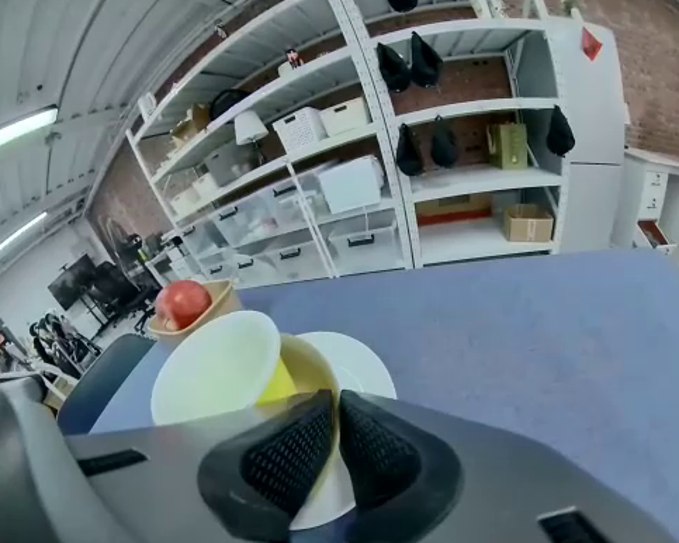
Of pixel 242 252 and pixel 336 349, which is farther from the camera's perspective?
pixel 242 252

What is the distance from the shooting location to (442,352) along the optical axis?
15.0 cm

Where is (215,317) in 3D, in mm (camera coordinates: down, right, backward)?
(58, -160, -246)

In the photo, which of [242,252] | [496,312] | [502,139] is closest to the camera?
[496,312]

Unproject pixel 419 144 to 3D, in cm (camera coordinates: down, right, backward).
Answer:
(-97.2, 60.5, -144.2)

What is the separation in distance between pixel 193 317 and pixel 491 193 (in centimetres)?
194.1

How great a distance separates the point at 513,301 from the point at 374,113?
1.140 m

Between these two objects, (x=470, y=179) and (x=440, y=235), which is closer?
(x=470, y=179)

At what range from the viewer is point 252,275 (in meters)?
1.767

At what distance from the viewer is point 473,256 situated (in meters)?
1.242

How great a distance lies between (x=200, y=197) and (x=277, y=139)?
84.6cm

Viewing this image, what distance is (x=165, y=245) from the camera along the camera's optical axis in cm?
237.7

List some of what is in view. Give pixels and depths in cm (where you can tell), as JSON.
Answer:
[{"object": "yellow cup", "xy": [215, 367]}, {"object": "white plate", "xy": [360, 365], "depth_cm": 15.2}]

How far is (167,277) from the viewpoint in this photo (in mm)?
3023

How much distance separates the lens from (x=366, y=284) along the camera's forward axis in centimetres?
25.7

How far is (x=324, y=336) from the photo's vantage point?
19.0 centimetres

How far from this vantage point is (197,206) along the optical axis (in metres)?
1.552

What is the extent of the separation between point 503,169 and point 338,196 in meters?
1.086
